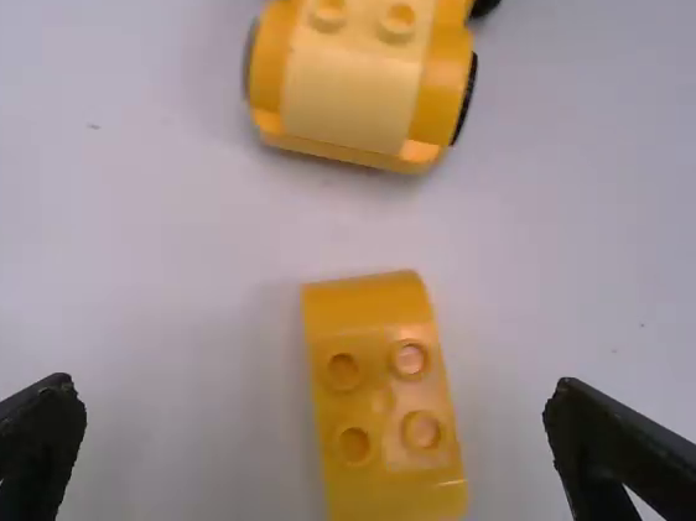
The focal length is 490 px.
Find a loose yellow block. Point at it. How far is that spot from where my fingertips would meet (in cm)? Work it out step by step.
Where the fingertips would meet: at (312, 404), depth ≈ 9.5 cm
Loose yellow block: at (383, 396), depth ≈ 10.9 cm
Forward = object depth − fingertip depth = 10.9 − 9.5 = 1.4 cm
Right of the fingertips ≈ 1.6 cm
Down from the fingertips ≈ 0.3 cm
Straight-line distance = √(forward² + right² + down²) = √(1.4² + 1.6² + 0.3²) = 2.1 cm
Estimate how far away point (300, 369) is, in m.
0.13
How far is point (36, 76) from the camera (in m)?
0.16
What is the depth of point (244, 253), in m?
0.14
